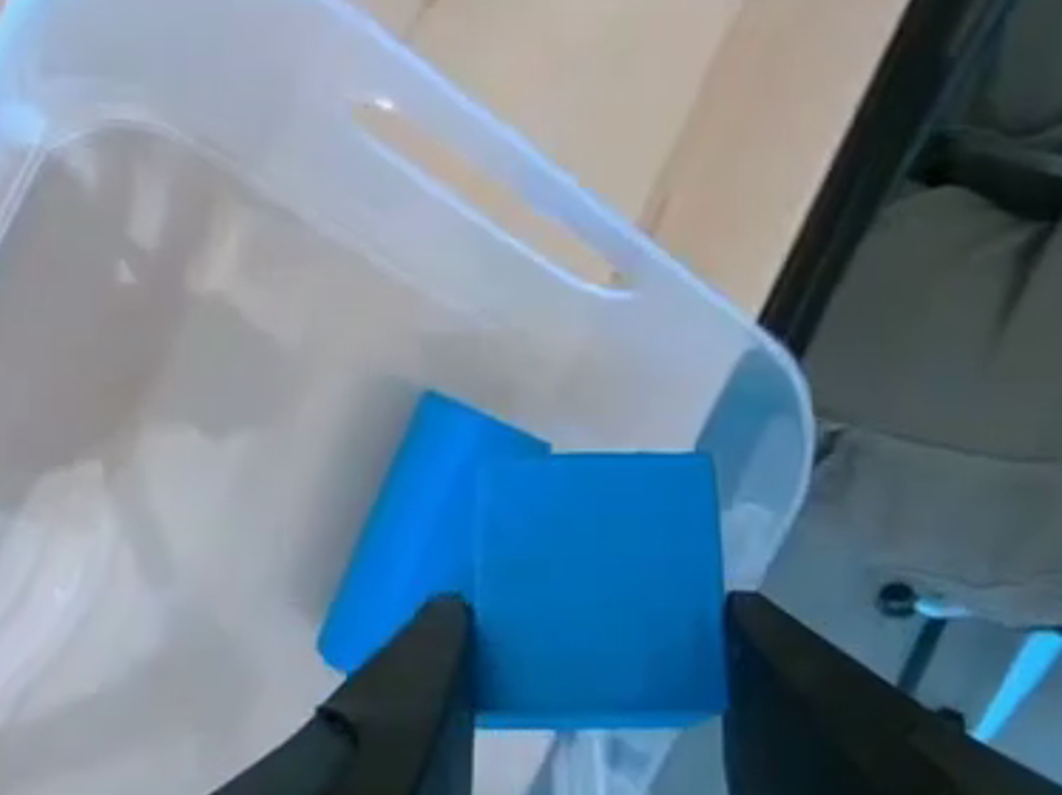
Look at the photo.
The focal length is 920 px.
**Question:** Any idea how wide the blue block is (millimeters)?
**Answer:** approximately 28 mm

